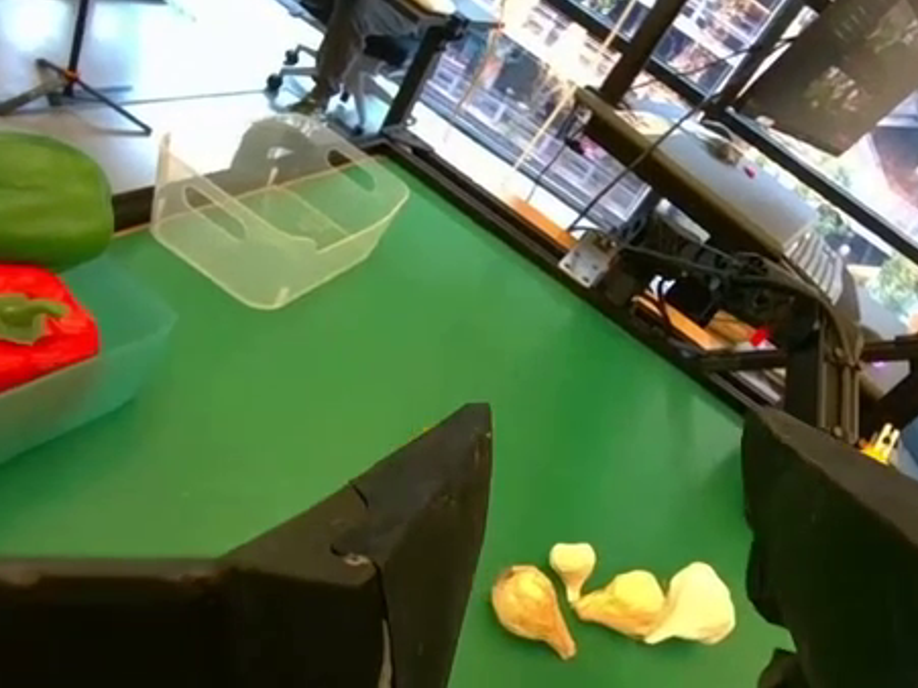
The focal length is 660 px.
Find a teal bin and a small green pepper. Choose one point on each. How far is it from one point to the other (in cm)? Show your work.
Teal bin: pixel (1, 426), depth: about 31.2 cm
Small green pepper: pixel (5, 192), depth: about 32.7 cm
Gap in the image plane: about 11.6 cm
Depth gap = 32.7 - 31.2 = 1.5 cm
Straight-line distance = sqrt(gap in the image plane^2 + depth gap^2) = sqrt(11.6^2 + 1.5^2) = 11.7 cm
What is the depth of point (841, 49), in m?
1.106
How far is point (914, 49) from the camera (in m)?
1.235
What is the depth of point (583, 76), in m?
3.358
